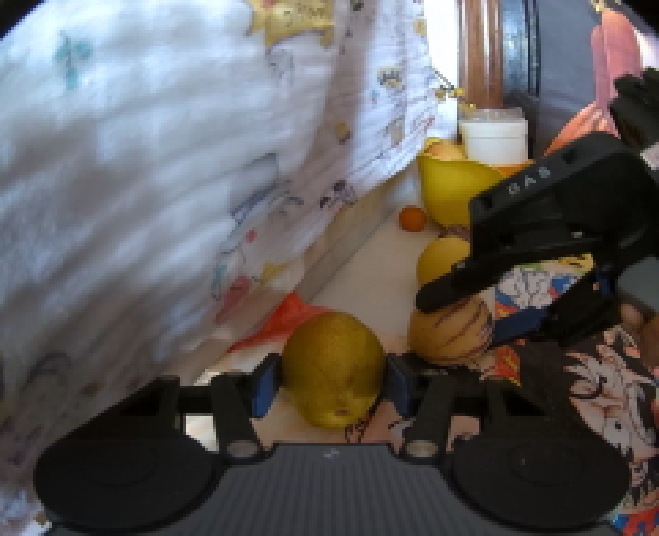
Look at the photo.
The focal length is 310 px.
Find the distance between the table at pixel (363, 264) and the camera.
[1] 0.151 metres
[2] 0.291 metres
2
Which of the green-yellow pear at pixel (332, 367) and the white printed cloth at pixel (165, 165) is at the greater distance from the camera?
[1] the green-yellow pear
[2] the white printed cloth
1
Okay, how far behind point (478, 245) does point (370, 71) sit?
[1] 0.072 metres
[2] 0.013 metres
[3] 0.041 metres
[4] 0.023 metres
1
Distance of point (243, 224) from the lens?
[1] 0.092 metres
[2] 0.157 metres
1
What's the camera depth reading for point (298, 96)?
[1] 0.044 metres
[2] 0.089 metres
2
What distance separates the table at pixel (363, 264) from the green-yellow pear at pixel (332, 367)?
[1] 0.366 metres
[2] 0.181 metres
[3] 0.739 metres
2
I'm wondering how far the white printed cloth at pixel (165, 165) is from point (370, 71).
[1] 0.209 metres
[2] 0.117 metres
1
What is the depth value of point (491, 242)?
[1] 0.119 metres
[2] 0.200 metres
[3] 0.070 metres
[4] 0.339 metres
1
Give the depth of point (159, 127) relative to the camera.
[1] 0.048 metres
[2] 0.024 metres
1
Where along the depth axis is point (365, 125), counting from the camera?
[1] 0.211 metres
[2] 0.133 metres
1
